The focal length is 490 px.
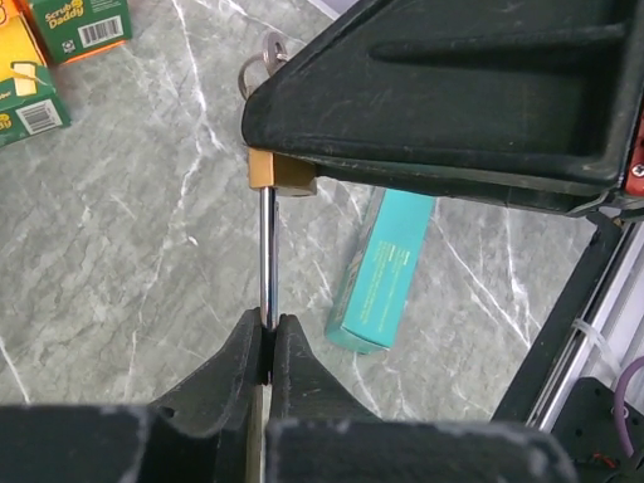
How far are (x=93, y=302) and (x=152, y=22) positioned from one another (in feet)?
0.85

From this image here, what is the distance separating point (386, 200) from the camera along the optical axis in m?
0.39

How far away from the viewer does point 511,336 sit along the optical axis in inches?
16.87

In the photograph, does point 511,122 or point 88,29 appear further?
point 88,29

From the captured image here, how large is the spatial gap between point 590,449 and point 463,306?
15.2 centimetres

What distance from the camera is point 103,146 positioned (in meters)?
0.40

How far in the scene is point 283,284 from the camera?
1.294 feet

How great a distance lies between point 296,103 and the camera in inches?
4.59

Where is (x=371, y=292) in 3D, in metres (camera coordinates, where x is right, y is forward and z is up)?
(0.036, 0.358, -0.037)

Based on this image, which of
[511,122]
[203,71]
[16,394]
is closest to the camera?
[511,122]

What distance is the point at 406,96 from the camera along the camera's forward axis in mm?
106

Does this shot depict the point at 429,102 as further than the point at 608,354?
No

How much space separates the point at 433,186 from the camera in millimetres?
139

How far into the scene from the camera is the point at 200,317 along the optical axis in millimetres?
370

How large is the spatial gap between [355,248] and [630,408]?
271 millimetres

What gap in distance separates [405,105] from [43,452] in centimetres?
9.4

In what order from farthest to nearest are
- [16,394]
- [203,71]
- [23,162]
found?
[203,71] → [23,162] → [16,394]

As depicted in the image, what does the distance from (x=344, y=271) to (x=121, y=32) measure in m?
0.28

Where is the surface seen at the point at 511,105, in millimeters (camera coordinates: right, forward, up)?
(36, 98, 26)

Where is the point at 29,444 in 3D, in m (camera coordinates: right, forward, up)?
(-0.020, 0.031, -0.014)

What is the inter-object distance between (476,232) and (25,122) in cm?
38.2

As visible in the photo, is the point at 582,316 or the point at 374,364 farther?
the point at 582,316

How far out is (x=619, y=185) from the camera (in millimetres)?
95
